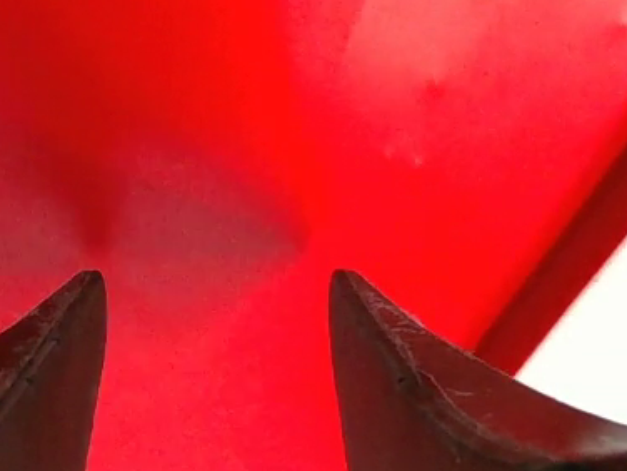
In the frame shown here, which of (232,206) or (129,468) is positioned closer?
(232,206)

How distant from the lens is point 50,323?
0.106 m

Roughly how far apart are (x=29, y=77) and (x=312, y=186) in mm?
61

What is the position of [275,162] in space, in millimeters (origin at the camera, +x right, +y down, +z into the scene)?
(-8, -15, 147)

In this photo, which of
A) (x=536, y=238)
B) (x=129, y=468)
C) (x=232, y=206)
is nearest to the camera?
(x=232, y=206)

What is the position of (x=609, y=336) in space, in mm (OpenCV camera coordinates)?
(78, 27, 204)

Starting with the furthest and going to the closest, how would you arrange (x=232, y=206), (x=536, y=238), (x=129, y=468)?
(x=129, y=468)
(x=536, y=238)
(x=232, y=206)

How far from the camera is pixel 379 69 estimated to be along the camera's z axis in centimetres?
13.8

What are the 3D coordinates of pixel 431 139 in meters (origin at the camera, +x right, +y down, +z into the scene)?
(0.024, -0.020, 0.151)

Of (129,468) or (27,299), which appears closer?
(27,299)

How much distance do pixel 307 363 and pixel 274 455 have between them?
0.041 metres

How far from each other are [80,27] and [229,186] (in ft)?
0.147

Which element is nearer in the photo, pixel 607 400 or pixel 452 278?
pixel 452 278

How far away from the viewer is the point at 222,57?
130 millimetres

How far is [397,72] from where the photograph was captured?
139mm

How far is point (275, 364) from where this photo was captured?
0.618 feet

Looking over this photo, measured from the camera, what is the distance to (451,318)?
0.618 ft

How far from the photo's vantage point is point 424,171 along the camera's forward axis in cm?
15.6

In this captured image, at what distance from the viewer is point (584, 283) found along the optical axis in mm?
177

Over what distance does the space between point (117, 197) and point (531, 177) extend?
0.294ft

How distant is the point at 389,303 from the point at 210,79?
52 millimetres

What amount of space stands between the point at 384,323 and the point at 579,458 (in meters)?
0.062

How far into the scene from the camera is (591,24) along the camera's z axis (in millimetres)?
141
